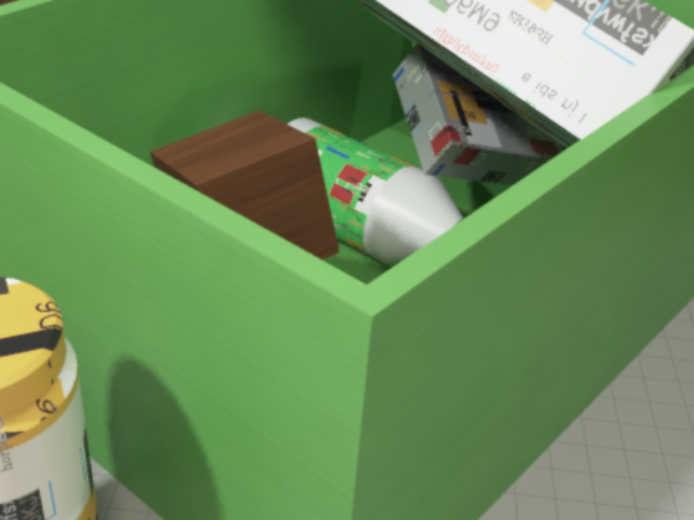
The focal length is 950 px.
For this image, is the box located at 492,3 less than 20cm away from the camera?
No.

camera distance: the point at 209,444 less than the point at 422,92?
Yes.

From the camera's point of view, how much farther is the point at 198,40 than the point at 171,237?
20.7cm.

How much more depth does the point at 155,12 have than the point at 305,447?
17.5cm.

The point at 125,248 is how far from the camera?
32.9cm.

